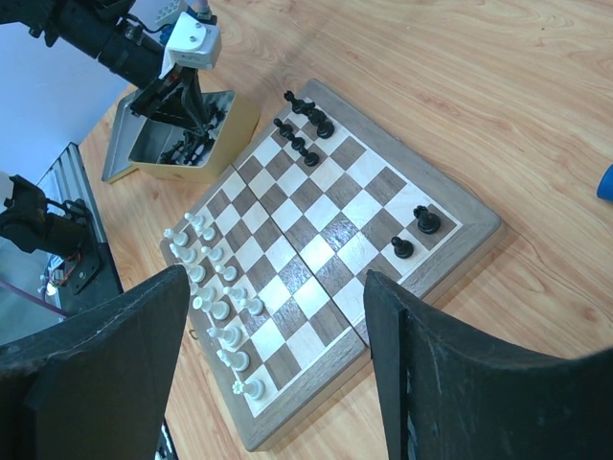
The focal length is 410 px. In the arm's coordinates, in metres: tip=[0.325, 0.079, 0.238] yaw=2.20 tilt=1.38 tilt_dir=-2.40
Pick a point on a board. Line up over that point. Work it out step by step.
Board: pixel (319, 216)
Where the gripper would land: (432, 363)
Error right in the image ≈ -0.082 m
Error up in the image ≈ 0.144 m
Image right, in the arm's axes = (cos(yaw), sin(yaw)) = (cos(2.20), sin(2.20)) = (-0.589, 0.808)
Image up, in the arm's axes = (-sin(yaw), cos(yaw)) = (-0.808, -0.589)
Move = error right * image right + error up * image up = -0.082 * (-0.589, 0.808) + 0.144 * (-0.808, -0.589) = (-0.068, -0.151) m
Target = tip + move = (0.325, 0.079) + (-0.068, -0.151) = (0.257, -0.072) m
Distance to move = sqrt((-0.068)^2 + (-0.151)^2) = 0.166 m
Lined up before the move (within 0.02 m)? 0.166 >= 0.02, so no
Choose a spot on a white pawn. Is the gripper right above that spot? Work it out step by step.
White pawn: pixel (237, 359)
Where the gripper would land: (432, 363)
Error right in the image ≈ -0.171 m
Error up in the image ≈ 0.015 m
Image right, in the arm's axes = (cos(yaw), sin(yaw)) = (cos(2.20), sin(2.20)) = (-0.589, 0.808)
Image up, in the arm's axes = (-sin(yaw), cos(yaw)) = (-0.808, -0.589)
Move = error right * image right + error up * image up = -0.171 * (-0.589, 0.808) + 0.015 * (-0.808, -0.589) = (0.089, -0.147) m
Target = tip + move = (0.325, 0.079) + (0.089, -0.147) = (0.414, -0.068) m
Distance to move = sqrt(0.089^2 + (-0.147)^2) = 0.172 m
Lined up (within 0.02 m)? 0.172 >= 0.02, so no
